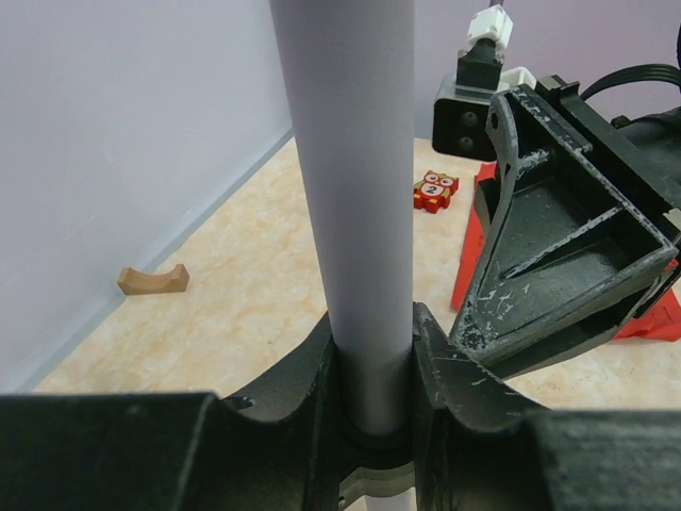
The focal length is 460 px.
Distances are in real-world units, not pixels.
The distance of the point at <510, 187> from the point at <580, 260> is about 0.038 m.
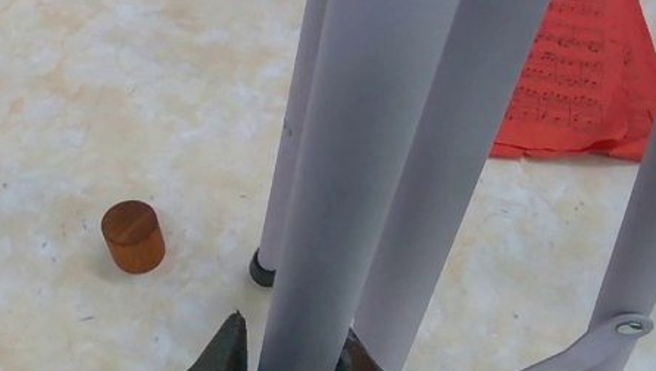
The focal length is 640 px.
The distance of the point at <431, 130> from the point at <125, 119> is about 0.328 m.
